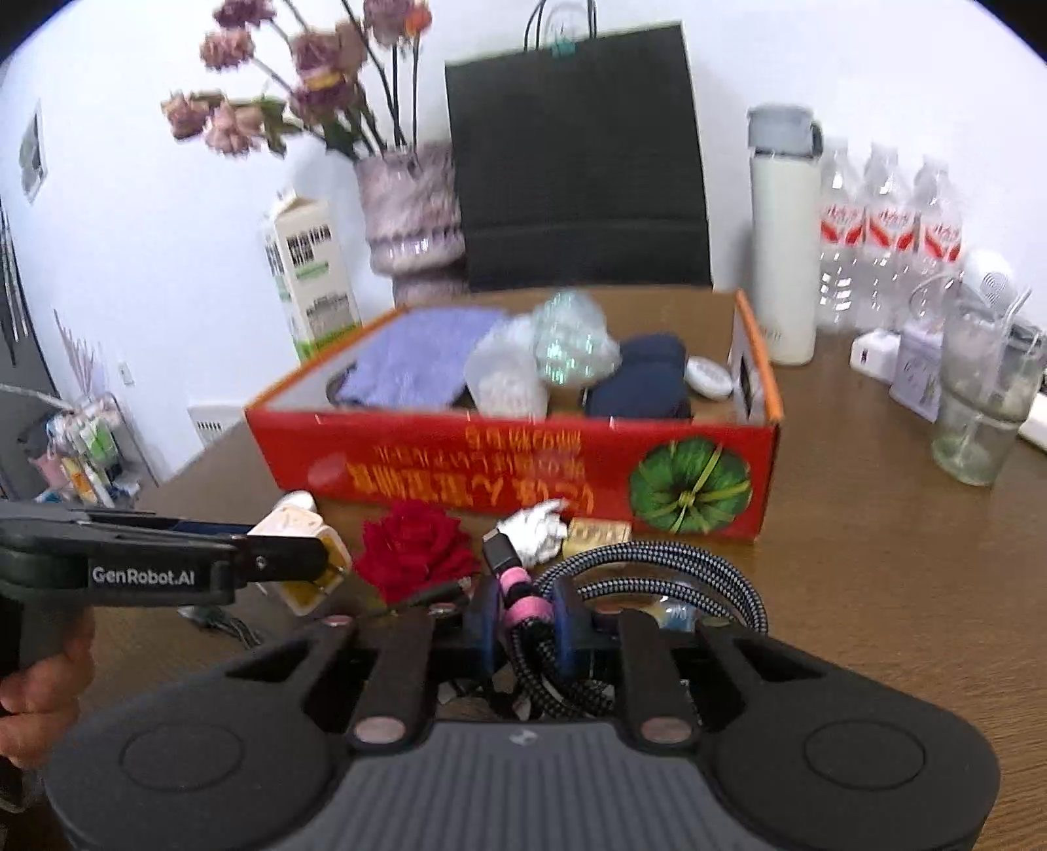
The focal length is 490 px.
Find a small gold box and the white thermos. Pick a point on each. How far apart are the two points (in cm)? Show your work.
Small gold box: pixel (599, 532), depth ~ 23.8 cm
White thermos: pixel (782, 243), depth ~ 33.5 cm
Gap across the image ~ 28.6 cm
Depth gap = 33.5 - 23.8 = 9.7 cm
Distance = sqrt(gap across the image**2 + depth gap**2) = sqrt(28.6**2 + 9.7**2) = 30.2 cm
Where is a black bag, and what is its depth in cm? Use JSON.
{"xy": [576, 164], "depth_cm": 39.3}
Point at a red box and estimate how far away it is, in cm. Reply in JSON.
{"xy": [511, 465], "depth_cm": 24.2}
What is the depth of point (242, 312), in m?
0.813
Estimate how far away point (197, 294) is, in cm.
82.7
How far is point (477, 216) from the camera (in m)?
0.456
